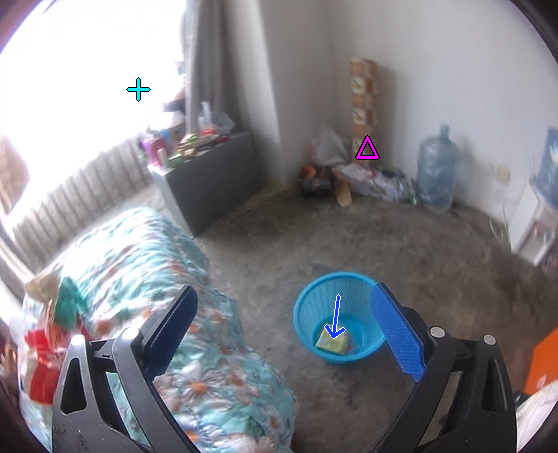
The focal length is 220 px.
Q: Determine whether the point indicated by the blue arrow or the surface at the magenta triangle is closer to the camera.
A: The point indicated by the blue arrow
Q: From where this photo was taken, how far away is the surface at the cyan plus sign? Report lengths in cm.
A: Approx. 135.5 centimetres
